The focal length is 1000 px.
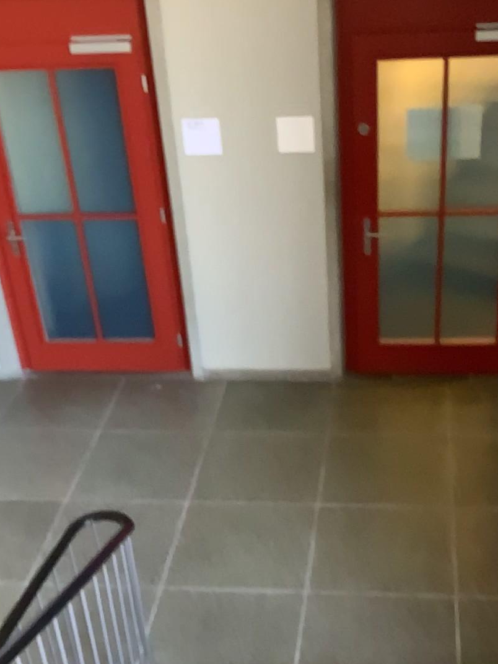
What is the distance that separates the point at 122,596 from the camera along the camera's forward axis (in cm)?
335

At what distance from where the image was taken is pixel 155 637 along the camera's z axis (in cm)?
457

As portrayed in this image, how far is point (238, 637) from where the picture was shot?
4501mm

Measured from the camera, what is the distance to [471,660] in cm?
423
